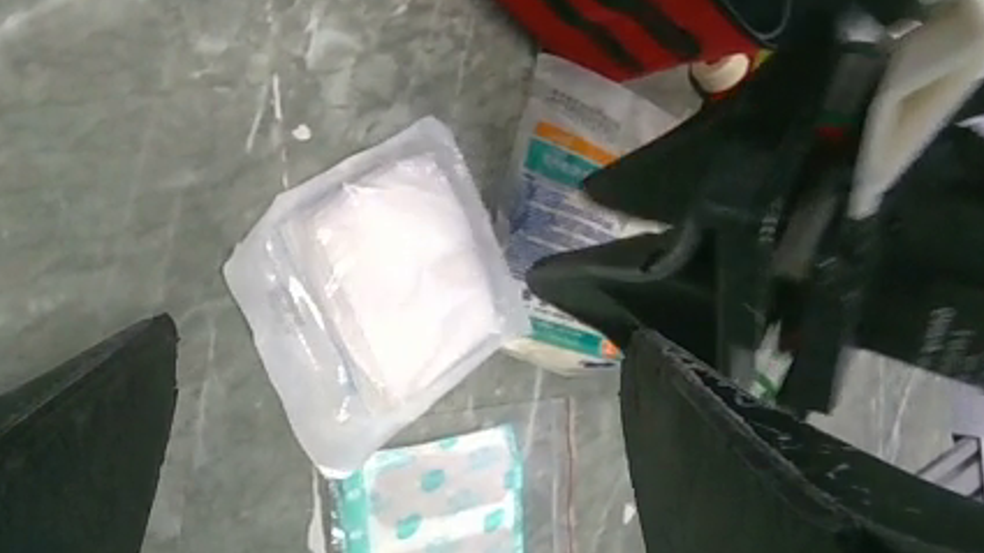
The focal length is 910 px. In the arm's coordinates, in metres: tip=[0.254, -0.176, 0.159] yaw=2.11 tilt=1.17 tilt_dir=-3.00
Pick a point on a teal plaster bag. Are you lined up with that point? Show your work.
Teal plaster bag: at (431, 526)
Spot straight below the gripper: (60, 342)
Offset right in the image ~ 0.142 m
Offset up in the image ~ -0.066 m
Image right, in the arm's axes = (cos(yaw), sin(yaw)) = (cos(2.11), sin(2.11)) = (-0.513, 0.858)
Image up, in the arm's axes = (-sin(yaw), cos(yaw)) = (-0.858, -0.513)
Move = offset right * image right + offset up * image up = 0.142 * (-0.513, 0.858) + (-0.066) * (-0.858, -0.513) = (-0.016, 0.156) m
New position = tip + move = (0.254, -0.176) + (-0.016, 0.156) = (0.238, -0.020) m
Distance to move = sqrt((-0.016)**2 + 0.156**2) = 0.157 m
Lined up (within 0.02 m)? 0.157 >= 0.02, so no
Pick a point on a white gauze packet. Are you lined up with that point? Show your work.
White gauze packet: at (376, 288)
Spot straight below the gripper: (60, 342)
Offset right in the image ~ 0.109 m
Offset up in the image ~ 0.022 m
Image right, in the arm's axes = (cos(yaw), sin(yaw)) = (cos(2.11), sin(2.11)) = (-0.513, 0.858)
Image up, in the arm's axes = (-sin(yaw), cos(yaw)) = (-0.858, -0.513)
Move = offset right * image right + offset up * image up = 0.109 * (-0.513, 0.858) + 0.022 * (-0.858, -0.513) = (-0.075, 0.082) m
New position = tip + move = (0.254, -0.176) + (-0.075, 0.082) = (0.179, -0.094) m
Distance to move = sqrt((-0.075)**2 + 0.082**2) = 0.111 m
Lined up (within 0.02 m)? 0.111 >= 0.02, so no
